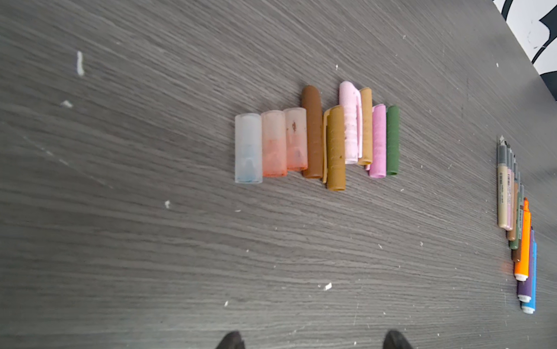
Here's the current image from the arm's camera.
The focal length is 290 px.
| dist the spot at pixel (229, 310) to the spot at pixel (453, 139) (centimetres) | 30.1 |
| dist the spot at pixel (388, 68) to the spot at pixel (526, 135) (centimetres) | 40.2 |
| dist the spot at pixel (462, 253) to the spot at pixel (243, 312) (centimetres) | 26.5 |
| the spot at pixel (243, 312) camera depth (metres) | 0.164 |
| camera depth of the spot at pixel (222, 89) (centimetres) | 17.5 |
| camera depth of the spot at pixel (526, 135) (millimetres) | 477 |
